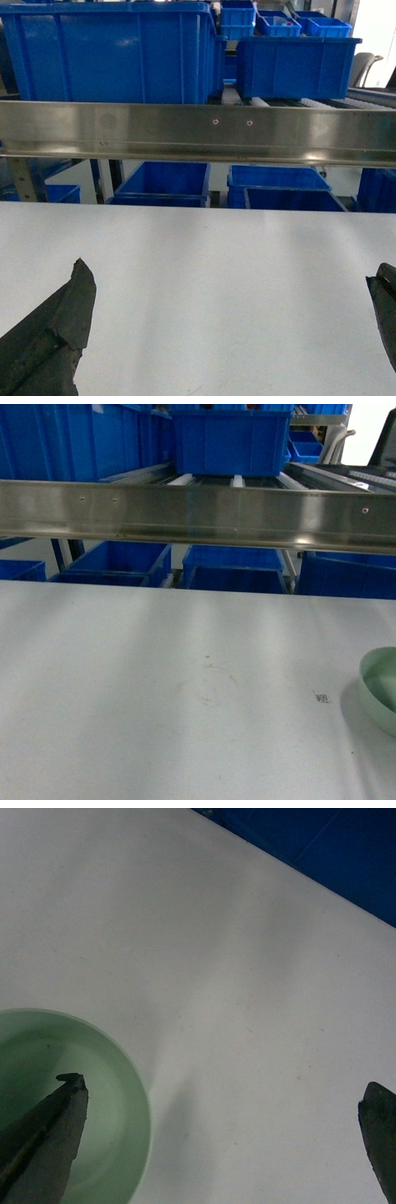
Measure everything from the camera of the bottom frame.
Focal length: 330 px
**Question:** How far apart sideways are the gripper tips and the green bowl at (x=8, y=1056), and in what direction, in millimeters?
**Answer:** left: 116 millimeters

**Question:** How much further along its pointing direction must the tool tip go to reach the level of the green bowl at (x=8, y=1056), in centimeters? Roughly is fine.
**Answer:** 7 centimeters

